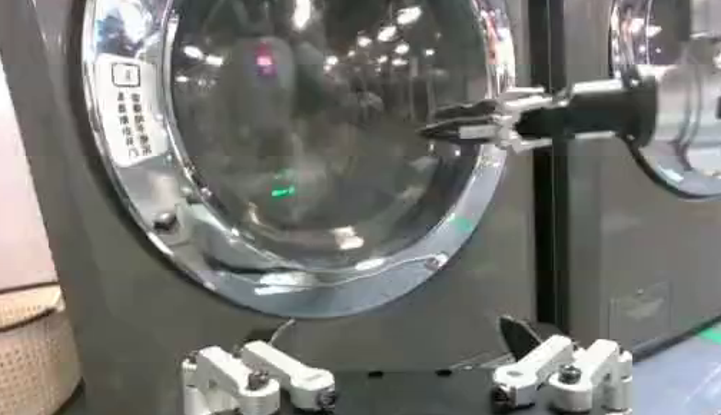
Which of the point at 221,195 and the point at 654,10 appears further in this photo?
the point at 654,10

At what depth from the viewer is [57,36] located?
0.464m

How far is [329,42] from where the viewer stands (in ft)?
1.927

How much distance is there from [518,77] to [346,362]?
0.484m

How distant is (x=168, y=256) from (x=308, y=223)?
0.575 ft

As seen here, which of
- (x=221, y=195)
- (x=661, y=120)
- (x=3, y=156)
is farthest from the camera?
(x=3, y=156)

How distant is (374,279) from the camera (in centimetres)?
59.0

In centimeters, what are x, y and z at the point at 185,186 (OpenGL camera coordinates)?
(-17.6, 2.1, -48.2)

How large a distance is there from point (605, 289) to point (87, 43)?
0.833 m

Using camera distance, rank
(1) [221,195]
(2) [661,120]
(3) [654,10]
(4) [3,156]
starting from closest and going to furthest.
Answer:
(2) [661,120], (1) [221,195], (3) [654,10], (4) [3,156]

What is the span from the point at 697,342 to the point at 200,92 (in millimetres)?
1012

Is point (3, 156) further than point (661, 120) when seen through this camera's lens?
Yes

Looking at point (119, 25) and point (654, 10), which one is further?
point (654, 10)

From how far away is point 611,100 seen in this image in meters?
0.378

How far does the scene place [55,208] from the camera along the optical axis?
1.652 feet

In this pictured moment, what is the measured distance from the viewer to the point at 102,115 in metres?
0.442

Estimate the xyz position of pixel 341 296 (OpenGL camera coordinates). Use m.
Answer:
(-0.023, -0.110, -0.578)

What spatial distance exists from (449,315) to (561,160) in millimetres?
313

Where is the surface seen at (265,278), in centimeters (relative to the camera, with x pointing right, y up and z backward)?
(-10.7, -8.0, -53.5)

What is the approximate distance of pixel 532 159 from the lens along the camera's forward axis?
0.765m

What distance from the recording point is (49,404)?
968 mm

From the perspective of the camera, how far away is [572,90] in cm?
39.0

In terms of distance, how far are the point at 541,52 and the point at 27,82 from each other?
68.6cm
